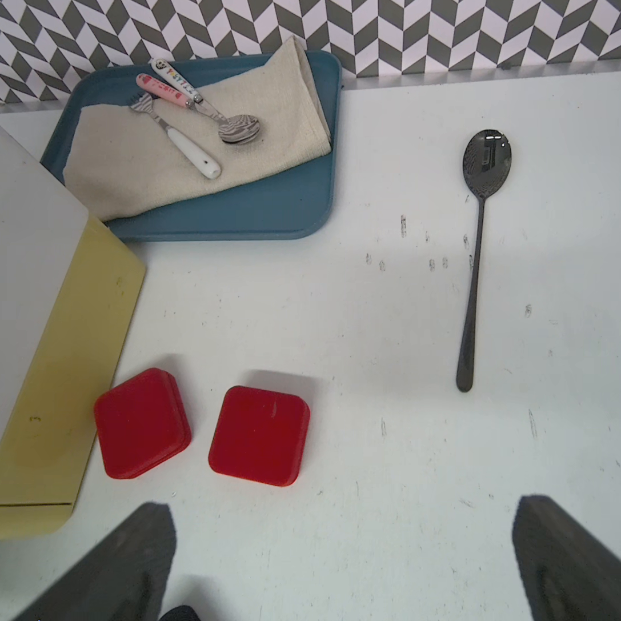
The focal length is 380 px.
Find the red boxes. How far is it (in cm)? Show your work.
Position in the image: (257, 435)
Edges: (216, 426), (304, 444)
Size in pixels = sqrt((304 - 216)**2 + (444 - 426)**2) = 90 px
Real size ~ 6.3 cm
Distance from the camera = focal length * real size / size in pixels = 380 * 6.3 / 90 = 26.6 cm
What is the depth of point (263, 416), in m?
0.266
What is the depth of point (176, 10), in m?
0.385
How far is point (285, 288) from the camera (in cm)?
32.3
